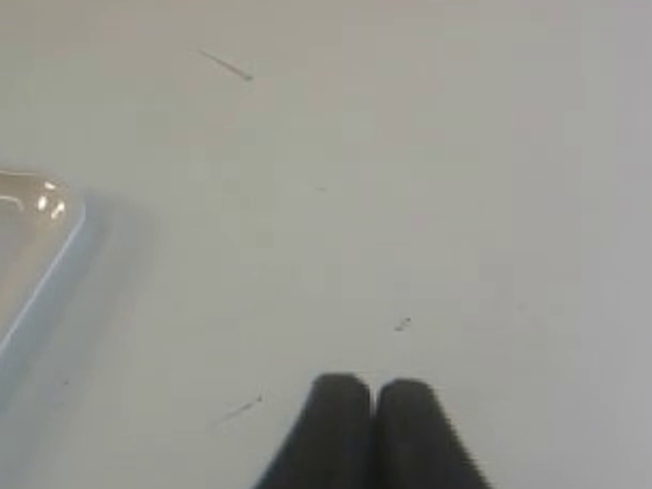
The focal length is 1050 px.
Need the farther of pixel 516,379 and pixel 127,197 from the camera.
[a] pixel 127,197 [b] pixel 516,379
Answer: [a] pixel 127,197
Pixel 253,466: more than 20 centimetres from the lens or not?
[a] Yes [b] No
Answer: [a] Yes
What distance is pixel 387,336 from the camera at?
[a] 31.2 centimetres [b] 49.4 centimetres
Answer: [a] 31.2 centimetres
